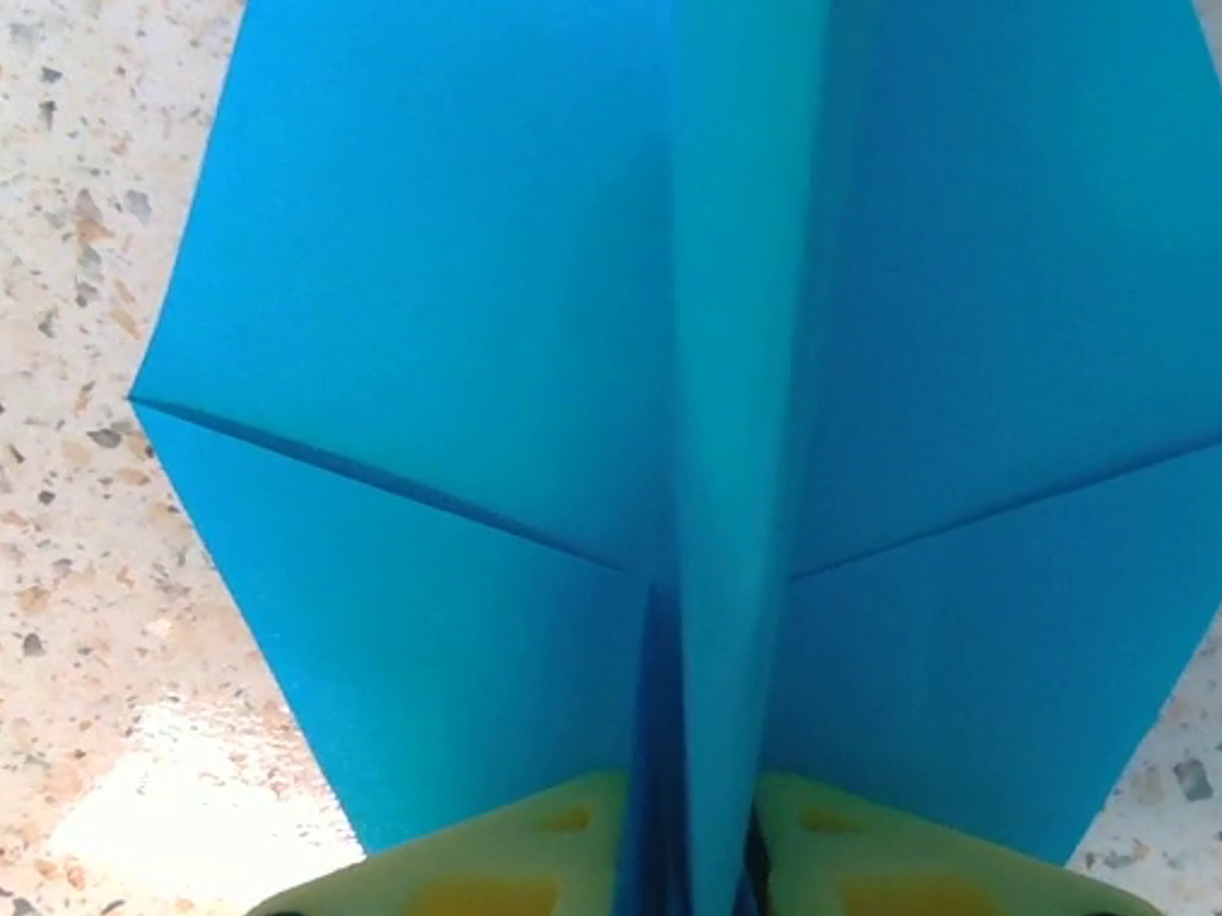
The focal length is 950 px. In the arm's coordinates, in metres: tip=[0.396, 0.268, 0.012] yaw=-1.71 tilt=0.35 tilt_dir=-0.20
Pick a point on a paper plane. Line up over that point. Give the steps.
Paper plane: pixel (437, 268)
Spot straight below the gripper: (692, 818)
Error right in the picture ≈ -0.023 m
Error up in the picture ≈ 0.053 m
Picture right, in the arm's axes = (cos(yaw), sin(yaw)) = (cos(-1.71), sin(-1.71)) = (-0.139, -0.990)
Picture up, in the arm's axes = (-sin(yaw), cos(yaw)) = (0.990, -0.139)
Move = error right × picture right + error up × picture up = -0.023 × (-0.139, -0.990) + 0.053 × (0.990, -0.139) = (0.056, 0.015) m
New position = tip + move = (0.396, 0.268) + (0.056, 0.015) = (0.452, 0.283) m
Distance to move = √(0.056² + 0.015²) = 0.058 m
Lined up to begin with (within 0.02 m)? 0.058 ≥ 0.02, so no
